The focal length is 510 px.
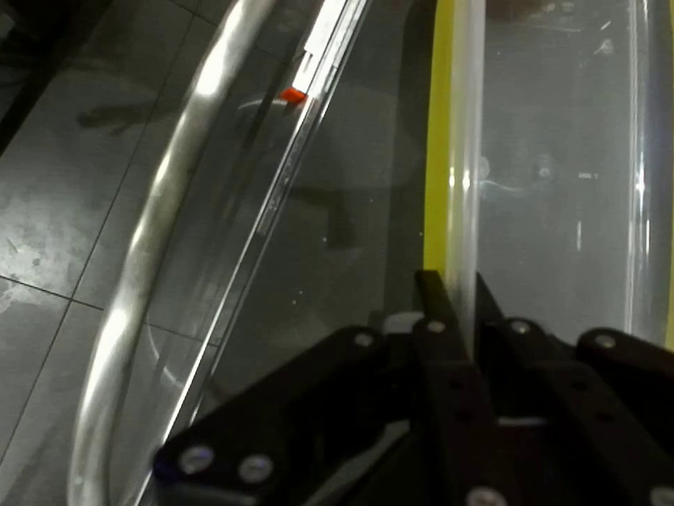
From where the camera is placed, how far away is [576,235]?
0.208 meters

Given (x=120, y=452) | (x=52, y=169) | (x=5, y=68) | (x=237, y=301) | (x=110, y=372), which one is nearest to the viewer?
(x=237, y=301)

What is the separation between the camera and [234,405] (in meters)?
0.098

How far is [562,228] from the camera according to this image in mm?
208

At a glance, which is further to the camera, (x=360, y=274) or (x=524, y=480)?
(x=360, y=274)

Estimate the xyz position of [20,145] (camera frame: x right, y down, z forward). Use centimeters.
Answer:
(-53.8, -18.3, 90.3)

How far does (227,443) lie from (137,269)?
23.4 cm

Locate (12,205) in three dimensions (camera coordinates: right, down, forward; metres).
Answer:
(-0.556, -0.082, 0.911)

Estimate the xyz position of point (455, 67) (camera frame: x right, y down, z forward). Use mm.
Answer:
(37, -57, 158)

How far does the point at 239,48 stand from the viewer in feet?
0.996

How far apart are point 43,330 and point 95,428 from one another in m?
0.753

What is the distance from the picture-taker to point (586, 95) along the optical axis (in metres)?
0.212

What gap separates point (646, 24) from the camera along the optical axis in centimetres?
20.9

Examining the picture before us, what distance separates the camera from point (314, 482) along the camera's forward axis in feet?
0.332

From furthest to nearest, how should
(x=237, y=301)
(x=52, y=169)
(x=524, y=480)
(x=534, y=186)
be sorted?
1. (x=52, y=169)
2. (x=237, y=301)
3. (x=534, y=186)
4. (x=524, y=480)

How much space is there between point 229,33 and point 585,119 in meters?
0.202

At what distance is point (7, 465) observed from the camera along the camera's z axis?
970 millimetres

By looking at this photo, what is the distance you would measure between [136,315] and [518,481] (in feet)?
0.896

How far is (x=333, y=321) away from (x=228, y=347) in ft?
0.171

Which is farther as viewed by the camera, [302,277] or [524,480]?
[302,277]

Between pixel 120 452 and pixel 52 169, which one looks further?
pixel 52 169

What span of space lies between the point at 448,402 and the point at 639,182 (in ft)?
0.549

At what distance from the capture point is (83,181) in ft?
3.072
